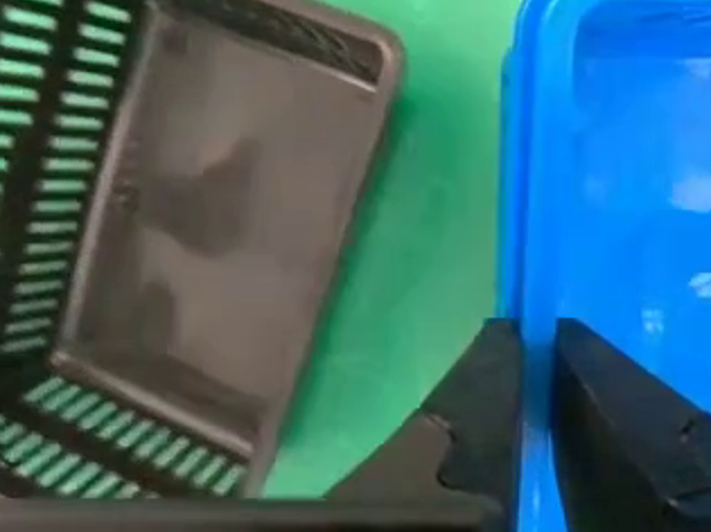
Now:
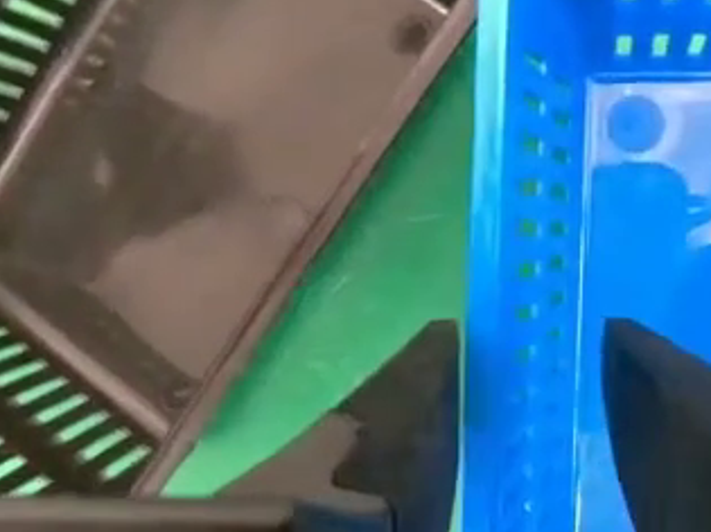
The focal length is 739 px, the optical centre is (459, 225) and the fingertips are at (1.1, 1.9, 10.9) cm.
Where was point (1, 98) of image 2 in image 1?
[63, 234]
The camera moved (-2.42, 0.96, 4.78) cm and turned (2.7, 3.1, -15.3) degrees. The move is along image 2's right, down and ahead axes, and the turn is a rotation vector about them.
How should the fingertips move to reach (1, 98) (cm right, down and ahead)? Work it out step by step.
Match in image 1: (63, 234)
Lens distortion: small
Corrected for the turn = (63, 234) rotated by (-2.7, -3.1, 15.3) degrees = (19, 156)
Parallax in y = 156 - 98 = 58 px
Pixels from centre = 156 - 225 = -69 px
Depth = (focal length × move down - pixels from centre × move ahead) / parallax = (739 × 0.96 - (-69) × 4.78) / 58 = (709.44 - (-329.82)) / 58 = 1039.26 / 58 = 17.9 cm
Right of the camera = (x - centre x) × depth / focal length = (1 - 459) × 17.9 / 739 = -11.1 cm
Down from the camera = (y - centre y) × depth / focal length = (98 - 225) × 17.9 / 739 = -3.1 cm
From the fingertips = (right, down, depth) - fingertips = (-11.1, -3.1, 17.9) - (1.1, 1.9, 10.9) = (-12.2, -5.0, 7.0) cm
If I closed now, would that point be between the fingertips? no
